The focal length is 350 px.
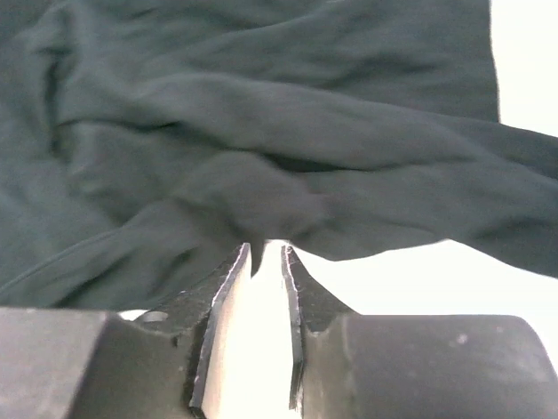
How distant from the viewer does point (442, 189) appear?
208 mm

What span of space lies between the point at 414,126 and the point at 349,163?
0.151ft

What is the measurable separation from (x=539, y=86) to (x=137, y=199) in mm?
283

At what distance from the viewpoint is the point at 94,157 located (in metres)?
0.228

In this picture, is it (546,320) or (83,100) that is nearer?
(546,320)

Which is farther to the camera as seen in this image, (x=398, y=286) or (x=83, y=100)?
(x=83, y=100)

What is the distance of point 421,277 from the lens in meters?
0.206

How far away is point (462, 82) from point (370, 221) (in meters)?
0.120

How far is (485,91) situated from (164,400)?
0.862ft

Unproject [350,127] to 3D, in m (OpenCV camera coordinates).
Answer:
(0.044, -0.050, 0.215)

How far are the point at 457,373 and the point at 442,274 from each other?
0.196m

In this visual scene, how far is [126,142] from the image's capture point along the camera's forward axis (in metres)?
0.233

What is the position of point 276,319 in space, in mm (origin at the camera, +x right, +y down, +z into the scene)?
(-1, 65, 203)

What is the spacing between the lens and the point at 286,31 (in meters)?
0.238

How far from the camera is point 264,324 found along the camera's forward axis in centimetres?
20.4

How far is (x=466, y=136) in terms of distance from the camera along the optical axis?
0.217 m

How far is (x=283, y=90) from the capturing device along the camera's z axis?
228mm

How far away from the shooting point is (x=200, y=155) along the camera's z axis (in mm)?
227

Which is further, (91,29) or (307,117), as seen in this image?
(91,29)

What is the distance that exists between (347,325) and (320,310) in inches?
1.70

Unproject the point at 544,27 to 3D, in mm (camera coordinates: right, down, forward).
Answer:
(187, -129, 246)
